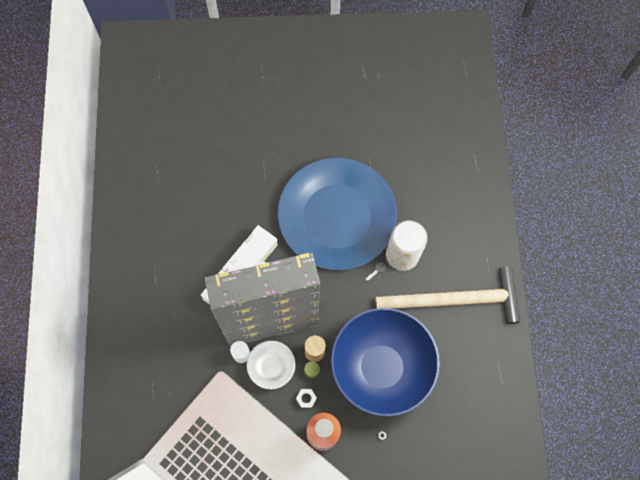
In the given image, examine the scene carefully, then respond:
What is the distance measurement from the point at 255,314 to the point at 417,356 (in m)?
0.353

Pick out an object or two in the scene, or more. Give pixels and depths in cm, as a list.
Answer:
- can (406, 245): 145.2 cm
- cylinder (240, 352): 146.0 cm

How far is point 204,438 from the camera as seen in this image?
144.6cm

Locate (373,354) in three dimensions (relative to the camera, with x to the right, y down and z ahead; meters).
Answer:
(0.102, 0.219, 1.507)

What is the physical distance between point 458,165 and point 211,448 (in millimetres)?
750

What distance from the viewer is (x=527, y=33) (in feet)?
8.514

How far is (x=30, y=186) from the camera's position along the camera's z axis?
2404mm

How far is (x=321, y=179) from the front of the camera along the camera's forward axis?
1613 mm

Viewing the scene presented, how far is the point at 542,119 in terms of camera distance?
2498 mm

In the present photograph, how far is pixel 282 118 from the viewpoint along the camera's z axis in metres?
1.665

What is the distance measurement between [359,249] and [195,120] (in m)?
0.446

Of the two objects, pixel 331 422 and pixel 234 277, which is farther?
pixel 331 422

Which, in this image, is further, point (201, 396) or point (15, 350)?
point (15, 350)

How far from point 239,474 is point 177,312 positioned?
1.082 ft

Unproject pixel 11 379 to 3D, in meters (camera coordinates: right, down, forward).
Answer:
(-0.870, 0.394, 2.221)

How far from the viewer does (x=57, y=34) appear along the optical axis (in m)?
1.507

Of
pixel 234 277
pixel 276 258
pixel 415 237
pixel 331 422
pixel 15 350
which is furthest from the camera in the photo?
pixel 15 350

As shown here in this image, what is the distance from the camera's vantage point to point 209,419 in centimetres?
145.8
